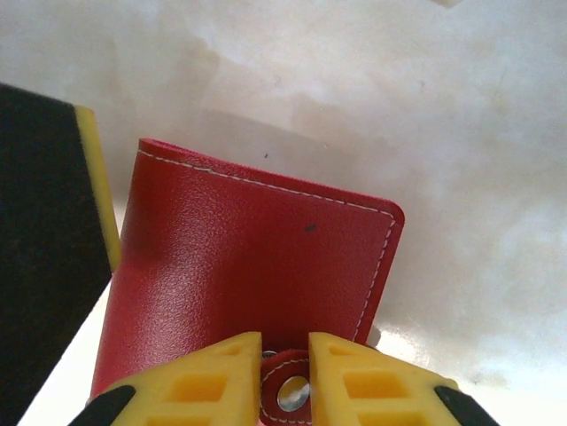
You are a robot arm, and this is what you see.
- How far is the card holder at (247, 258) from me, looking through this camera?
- approximately 9.2 cm
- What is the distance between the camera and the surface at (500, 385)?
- approximately 11.0 cm
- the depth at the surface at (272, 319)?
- approximately 9.5 cm
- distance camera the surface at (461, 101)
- approximately 9.6 cm
